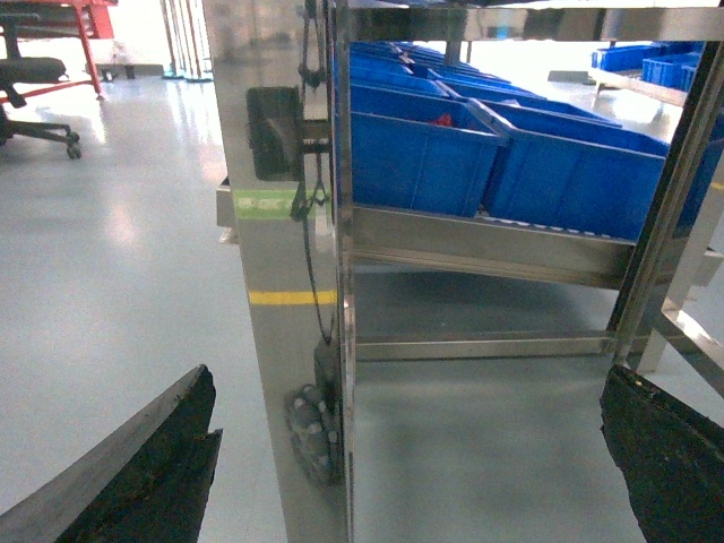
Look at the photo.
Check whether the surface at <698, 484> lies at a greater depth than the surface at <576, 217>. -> no
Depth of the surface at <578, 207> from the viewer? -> approx. 898 mm
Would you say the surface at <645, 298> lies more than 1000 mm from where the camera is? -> no
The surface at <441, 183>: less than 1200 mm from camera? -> yes
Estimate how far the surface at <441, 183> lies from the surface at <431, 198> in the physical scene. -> approx. 34 mm
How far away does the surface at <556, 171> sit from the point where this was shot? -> approx. 848 mm
